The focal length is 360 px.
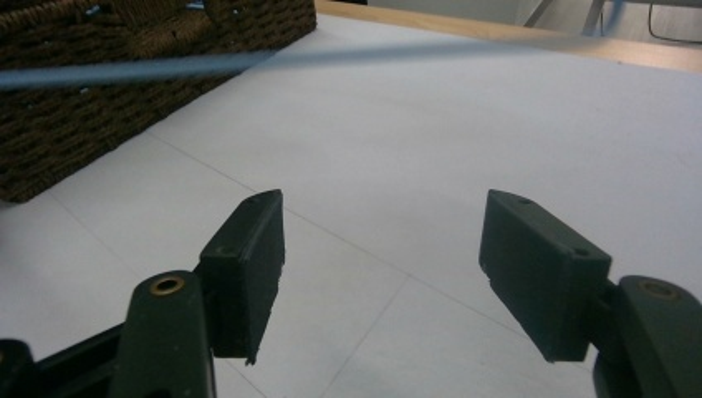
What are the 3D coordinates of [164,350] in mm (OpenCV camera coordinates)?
(-26, 22, 51)

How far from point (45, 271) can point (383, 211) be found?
0.224m

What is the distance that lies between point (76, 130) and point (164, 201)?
109 mm

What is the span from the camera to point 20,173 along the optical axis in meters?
0.275

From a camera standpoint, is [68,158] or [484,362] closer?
[484,362]

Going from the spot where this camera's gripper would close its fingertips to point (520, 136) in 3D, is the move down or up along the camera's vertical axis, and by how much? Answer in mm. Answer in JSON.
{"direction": "up", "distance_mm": 53}

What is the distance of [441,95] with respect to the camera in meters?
0.324

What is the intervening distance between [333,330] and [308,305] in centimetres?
2.0

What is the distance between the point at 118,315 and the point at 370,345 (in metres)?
0.145

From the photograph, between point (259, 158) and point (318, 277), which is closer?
point (318, 277)

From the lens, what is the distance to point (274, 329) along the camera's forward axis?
0.189 meters

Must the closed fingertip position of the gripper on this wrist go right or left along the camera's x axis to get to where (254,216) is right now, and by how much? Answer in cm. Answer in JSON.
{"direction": "left", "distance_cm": 3.1}

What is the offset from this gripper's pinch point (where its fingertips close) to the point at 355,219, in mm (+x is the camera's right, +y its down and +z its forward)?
(-6, 7, 123)

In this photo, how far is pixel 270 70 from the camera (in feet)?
1.299

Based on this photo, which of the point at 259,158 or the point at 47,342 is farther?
the point at 259,158

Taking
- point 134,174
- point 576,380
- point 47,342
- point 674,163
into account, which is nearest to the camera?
point 576,380

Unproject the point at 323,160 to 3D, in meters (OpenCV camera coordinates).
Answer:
(-0.021, -0.030, 0.281)

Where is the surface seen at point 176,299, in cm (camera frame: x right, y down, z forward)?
(-3.0, 1.7, 6.2)

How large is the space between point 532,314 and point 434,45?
37.5cm

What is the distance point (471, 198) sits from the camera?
0.236m

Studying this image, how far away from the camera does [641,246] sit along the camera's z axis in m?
0.196

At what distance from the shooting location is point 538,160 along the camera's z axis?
0.831ft

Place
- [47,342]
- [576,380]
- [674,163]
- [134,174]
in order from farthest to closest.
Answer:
[134,174]
[674,163]
[47,342]
[576,380]

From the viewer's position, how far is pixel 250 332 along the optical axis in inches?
2.81

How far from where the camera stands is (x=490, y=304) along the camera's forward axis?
7.26 inches

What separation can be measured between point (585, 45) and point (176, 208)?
17.71 inches

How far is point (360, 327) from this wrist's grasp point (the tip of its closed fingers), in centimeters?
9.4
